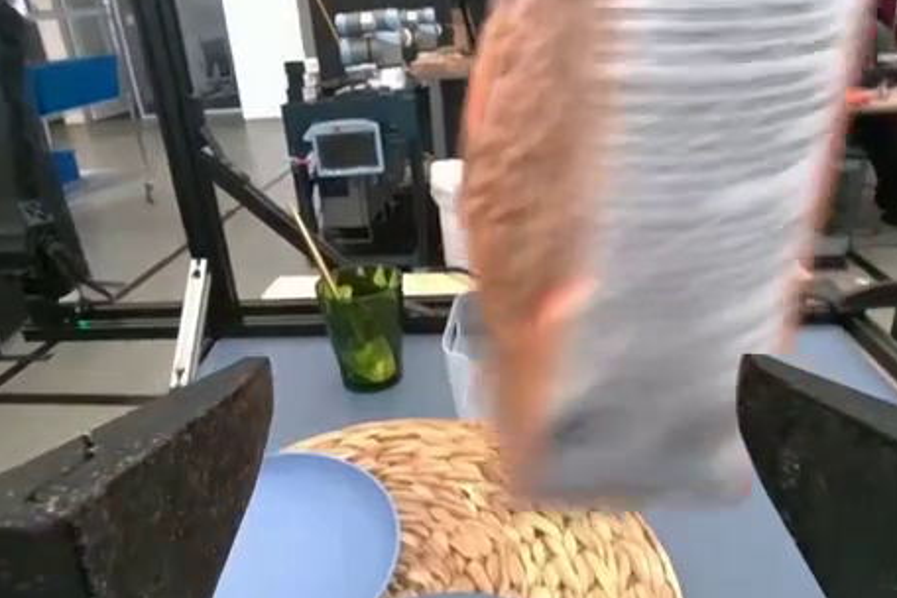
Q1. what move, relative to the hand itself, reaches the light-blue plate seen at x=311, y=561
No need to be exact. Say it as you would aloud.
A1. Left ten centimetres, down twenty-seven centimetres, forward twenty-three centimetres.

